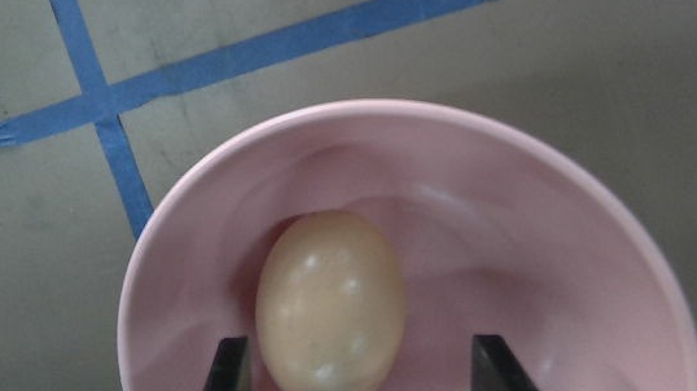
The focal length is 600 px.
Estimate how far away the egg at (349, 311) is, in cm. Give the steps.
Physical size ≈ 4.2 cm
Edge pixels: (255, 311), (404, 311)
Apparent size = 404 − 255 = 149 px
Depth = focal length × physical size ÷ apparent size = 600 × 4.2 ÷ 149 = 16.9 cm
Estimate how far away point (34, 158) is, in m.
0.215
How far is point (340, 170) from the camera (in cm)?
17.5
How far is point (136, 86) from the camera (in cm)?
20.0
